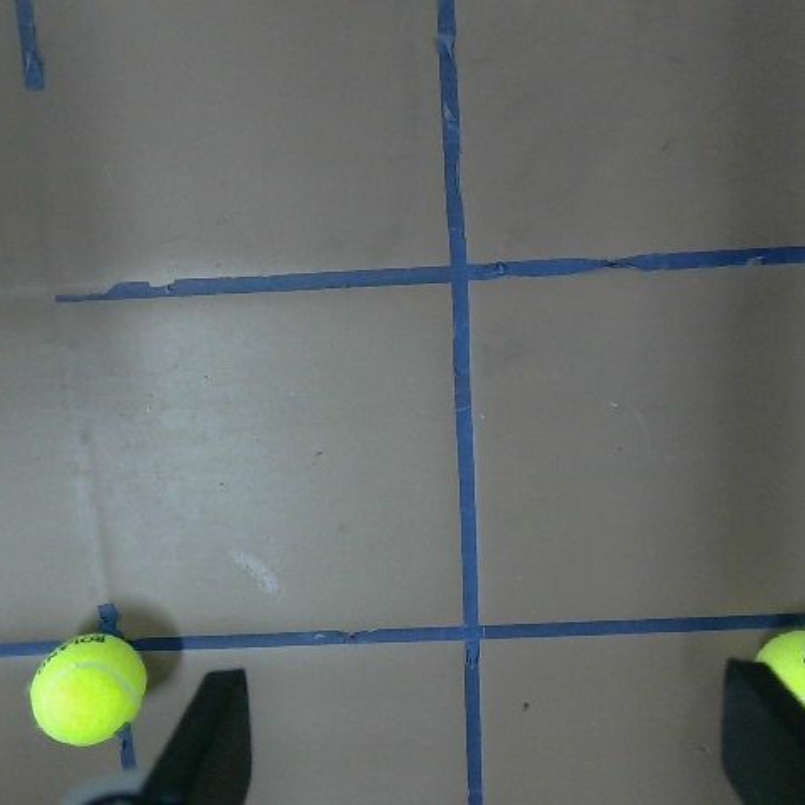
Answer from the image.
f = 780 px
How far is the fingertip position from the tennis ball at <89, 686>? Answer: roughly 15.7 inches
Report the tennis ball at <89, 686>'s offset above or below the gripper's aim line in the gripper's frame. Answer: down: 5.9 inches
